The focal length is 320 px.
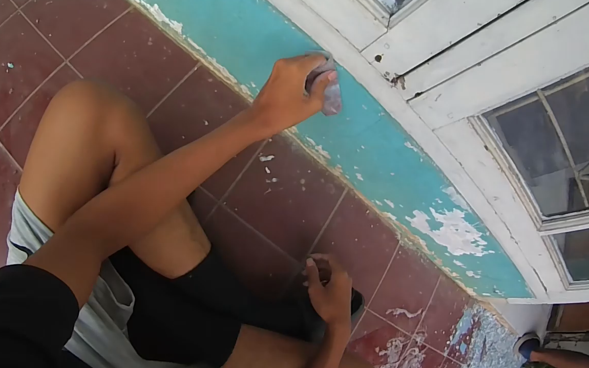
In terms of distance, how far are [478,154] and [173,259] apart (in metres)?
0.43

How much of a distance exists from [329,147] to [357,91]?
0.583 ft

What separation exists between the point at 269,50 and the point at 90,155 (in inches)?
11.67

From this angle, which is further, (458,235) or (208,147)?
(458,235)

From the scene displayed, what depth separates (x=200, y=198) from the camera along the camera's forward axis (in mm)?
534

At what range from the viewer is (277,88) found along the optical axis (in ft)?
1.24

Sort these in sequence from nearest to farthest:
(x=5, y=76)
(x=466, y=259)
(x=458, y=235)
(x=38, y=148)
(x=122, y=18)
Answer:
1. (x=38, y=148)
2. (x=5, y=76)
3. (x=122, y=18)
4. (x=458, y=235)
5. (x=466, y=259)

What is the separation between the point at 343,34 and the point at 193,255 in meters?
0.34

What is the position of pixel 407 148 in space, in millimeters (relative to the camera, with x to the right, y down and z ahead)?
(178, -51, 470)

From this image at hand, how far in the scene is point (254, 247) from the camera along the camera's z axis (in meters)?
0.56

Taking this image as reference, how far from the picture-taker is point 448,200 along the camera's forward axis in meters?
0.52

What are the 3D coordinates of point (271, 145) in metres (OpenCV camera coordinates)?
(-0.044, -0.075, 0.607)

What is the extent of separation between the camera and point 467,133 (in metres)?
0.37

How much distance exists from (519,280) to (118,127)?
0.86m

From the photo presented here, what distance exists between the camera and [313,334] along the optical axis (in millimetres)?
488

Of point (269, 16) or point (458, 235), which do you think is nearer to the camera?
point (269, 16)

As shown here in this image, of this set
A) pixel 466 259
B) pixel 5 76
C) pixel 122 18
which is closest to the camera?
pixel 5 76

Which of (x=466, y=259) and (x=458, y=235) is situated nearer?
(x=458, y=235)

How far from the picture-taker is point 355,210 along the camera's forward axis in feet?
2.21

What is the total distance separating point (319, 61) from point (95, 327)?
0.45 meters

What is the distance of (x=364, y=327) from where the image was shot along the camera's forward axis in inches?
25.48

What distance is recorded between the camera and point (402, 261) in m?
0.71

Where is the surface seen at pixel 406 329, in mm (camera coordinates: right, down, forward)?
(286, 376, 705)
